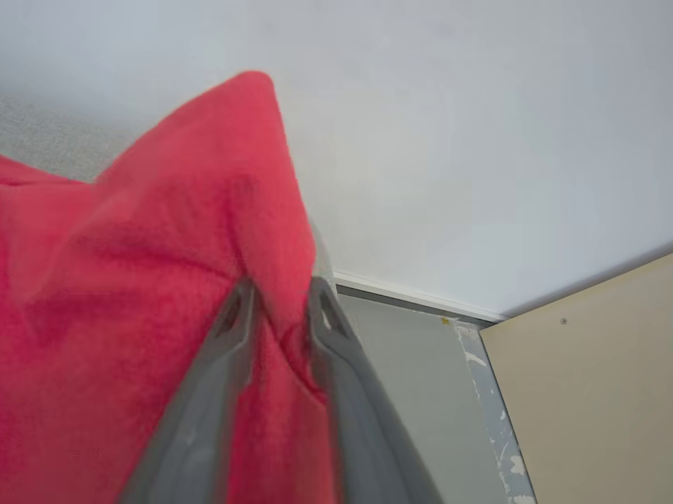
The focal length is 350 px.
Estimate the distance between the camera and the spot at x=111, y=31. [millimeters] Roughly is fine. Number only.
292

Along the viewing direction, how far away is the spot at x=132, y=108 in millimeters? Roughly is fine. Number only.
346

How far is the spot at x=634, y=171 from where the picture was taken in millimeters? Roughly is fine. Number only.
547

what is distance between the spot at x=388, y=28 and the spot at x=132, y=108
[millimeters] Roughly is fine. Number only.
269

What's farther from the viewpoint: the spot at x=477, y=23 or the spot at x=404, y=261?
spot at x=404, y=261

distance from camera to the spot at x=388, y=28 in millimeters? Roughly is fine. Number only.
342

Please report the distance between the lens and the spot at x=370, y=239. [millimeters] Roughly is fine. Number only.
583

